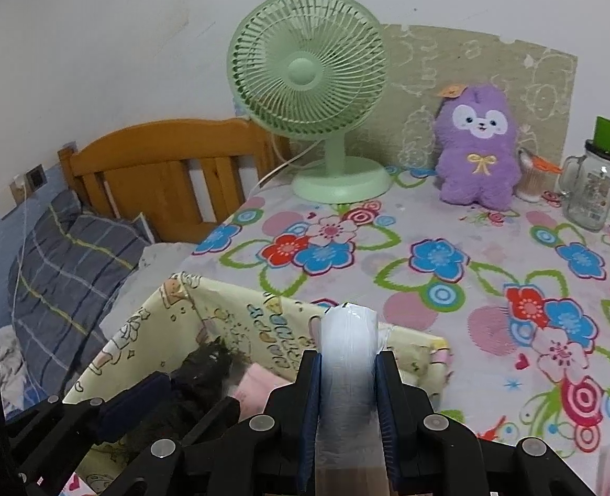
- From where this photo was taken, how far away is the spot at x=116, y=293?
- 28.3 inches from the camera.
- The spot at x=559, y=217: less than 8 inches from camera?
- nope
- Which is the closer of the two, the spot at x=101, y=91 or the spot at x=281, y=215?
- The spot at x=281, y=215 sits closer.
